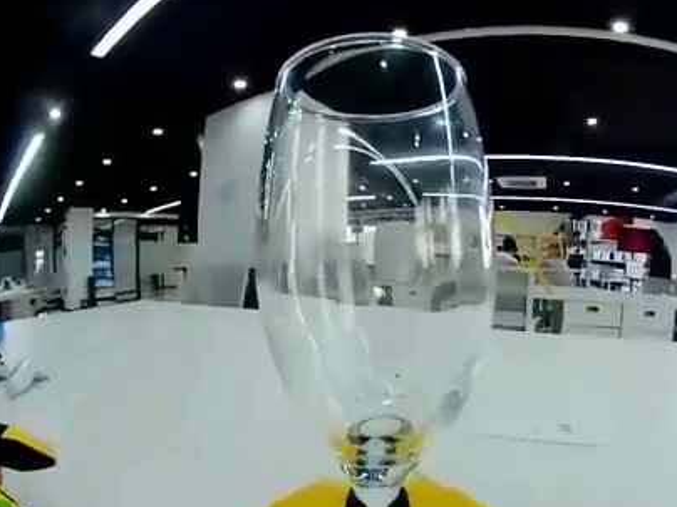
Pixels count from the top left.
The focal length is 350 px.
Query: If I'm looking through this camera, how far away is the spot at (612, 86)? Use feet.
Result: 7.9 feet
Query: how far apart the spot at (510, 176) and the spot at (604, 220)
Use feet.
Result: 6.0 feet
Query: Is it the spot at (622, 151) or the spot at (604, 220) that's farther from the camera?
Result: the spot at (604, 220)
Query: Which is nearer in depth, the spot at (310, 322) or the spot at (230, 223)?
Result: the spot at (310, 322)
Query: does the spot at (510, 176) sit closer to the lens than the spot at (220, 506) does
Write 1 for yes and 0 for no.
Result: 0
Query: How far do you reckon the spot at (622, 151) is from the spot at (310, 322)? Use feet.
Result: 18.0 feet
